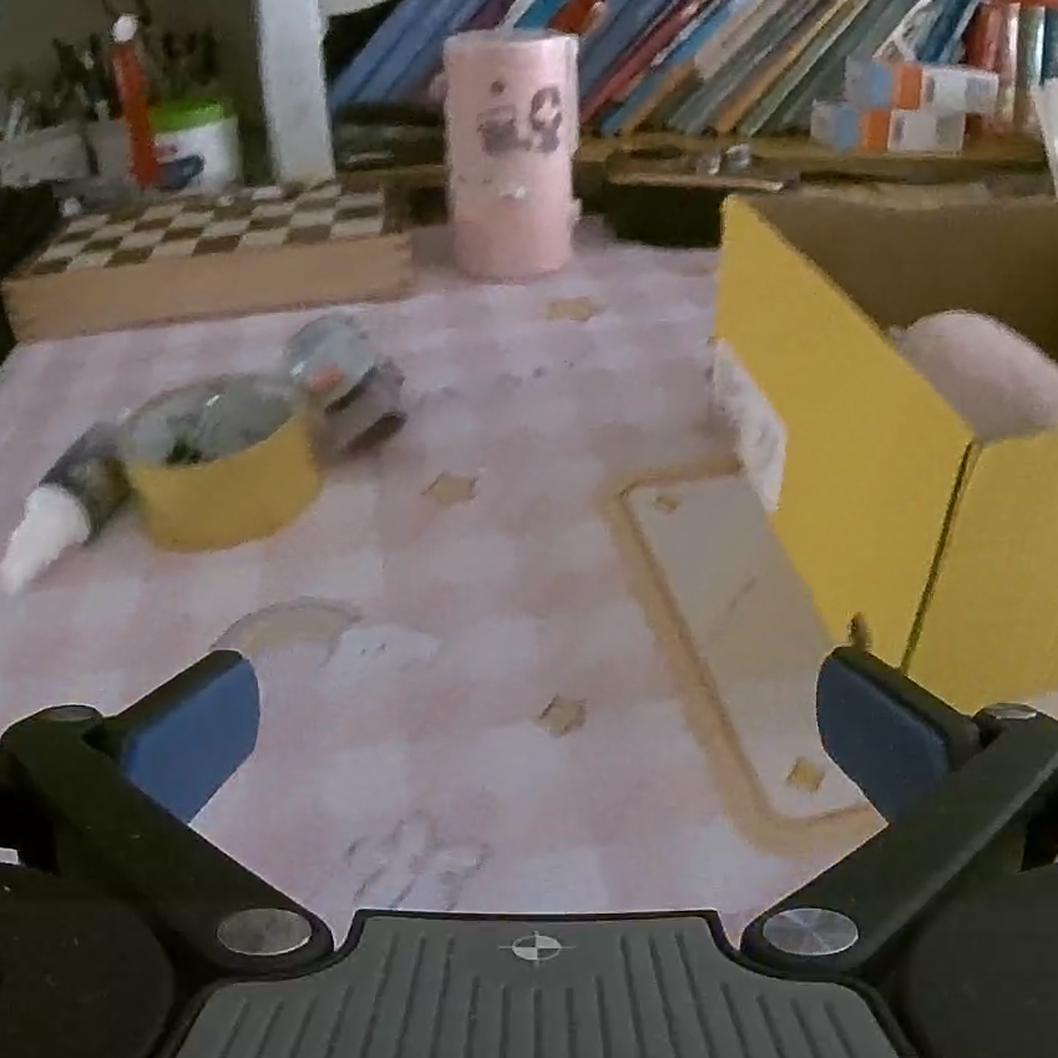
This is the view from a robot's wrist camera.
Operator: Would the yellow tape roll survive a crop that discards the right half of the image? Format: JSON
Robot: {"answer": "yes"}
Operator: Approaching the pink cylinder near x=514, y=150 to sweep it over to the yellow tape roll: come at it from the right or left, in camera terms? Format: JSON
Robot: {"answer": "right"}
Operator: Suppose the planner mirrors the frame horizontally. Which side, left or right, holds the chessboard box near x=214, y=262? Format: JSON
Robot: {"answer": "right"}
